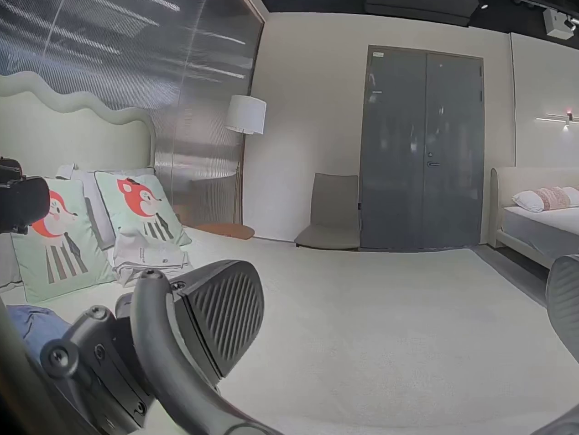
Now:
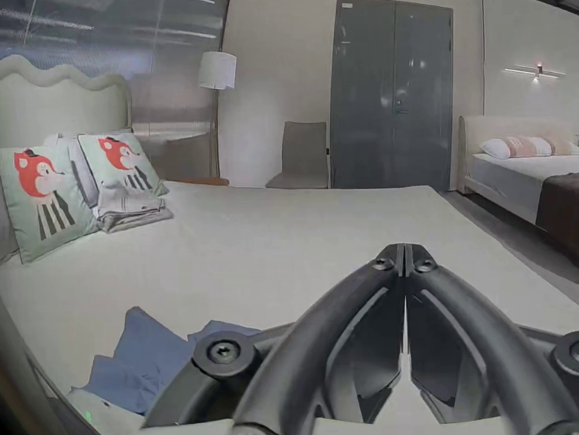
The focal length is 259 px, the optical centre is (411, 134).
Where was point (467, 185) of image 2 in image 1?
[499, 239]
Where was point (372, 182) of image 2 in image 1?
[401, 235]
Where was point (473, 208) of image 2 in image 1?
[507, 264]
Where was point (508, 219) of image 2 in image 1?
[542, 274]
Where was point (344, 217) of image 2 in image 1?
[388, 289]
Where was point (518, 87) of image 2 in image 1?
[548, 136]
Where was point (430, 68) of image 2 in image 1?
[461, 117]
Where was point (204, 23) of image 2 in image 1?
[233, 62]
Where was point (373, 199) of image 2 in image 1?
[415, 265]
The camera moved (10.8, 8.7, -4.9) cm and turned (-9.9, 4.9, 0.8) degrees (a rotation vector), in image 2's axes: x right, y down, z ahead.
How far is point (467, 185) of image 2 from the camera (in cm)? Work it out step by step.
Match in image 1: (499, 239)
Lens distortion: too large to triangulate
Depth ~ 294.3 cm
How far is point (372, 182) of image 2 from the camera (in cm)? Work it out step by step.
Match in image 1: (401, 235)
Lens distortion: small
Without the rotation = (401, 235) rotated by (9.9, -4.9, -0.8) degrees = (381, 187)
Shift in x = 381 - 372 = 9 px, too small to triangulate
Depth ~ 297.3 cm
